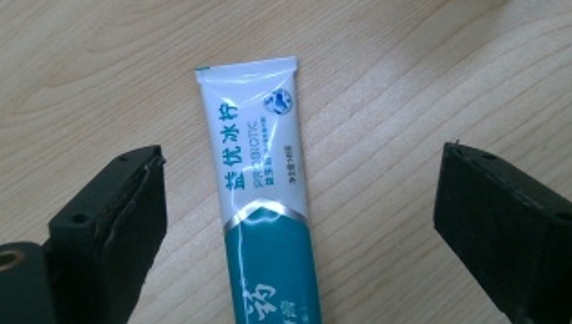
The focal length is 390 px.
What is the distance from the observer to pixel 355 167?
175mm

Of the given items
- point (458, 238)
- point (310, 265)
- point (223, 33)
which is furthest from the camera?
point (223, 33)

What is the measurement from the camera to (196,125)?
18.7cm

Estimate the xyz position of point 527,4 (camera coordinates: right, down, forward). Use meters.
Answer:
(0.103, -0.068, 0.172)

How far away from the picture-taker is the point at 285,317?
6.04 inches

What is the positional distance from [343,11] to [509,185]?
0.419 ft

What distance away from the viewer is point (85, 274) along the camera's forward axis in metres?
0.066

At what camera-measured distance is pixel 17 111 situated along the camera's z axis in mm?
201

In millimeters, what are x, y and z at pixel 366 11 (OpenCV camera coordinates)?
(37, -69, 181)

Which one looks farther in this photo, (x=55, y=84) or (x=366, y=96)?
(x=55, y=84)

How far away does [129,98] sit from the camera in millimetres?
193

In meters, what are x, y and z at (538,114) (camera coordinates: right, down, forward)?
(0.104, -0.020, 0.167)

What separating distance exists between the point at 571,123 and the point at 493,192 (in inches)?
4.41

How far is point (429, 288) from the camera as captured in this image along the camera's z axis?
0.166 m

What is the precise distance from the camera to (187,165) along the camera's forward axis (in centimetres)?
18.6

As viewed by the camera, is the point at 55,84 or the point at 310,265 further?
the point at 55,84

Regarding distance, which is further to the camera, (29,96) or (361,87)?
(29,96)

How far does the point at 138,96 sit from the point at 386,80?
12.0 cm

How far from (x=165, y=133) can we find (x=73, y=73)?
63 mm

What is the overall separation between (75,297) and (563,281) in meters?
0.086

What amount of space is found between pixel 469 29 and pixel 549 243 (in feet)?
0.429

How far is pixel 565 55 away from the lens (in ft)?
0.551

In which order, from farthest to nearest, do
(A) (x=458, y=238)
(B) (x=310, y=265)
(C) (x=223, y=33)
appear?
(C) (x=223, y=33) → (B) (x=310, y=265) → (A) (x=458, y=238)
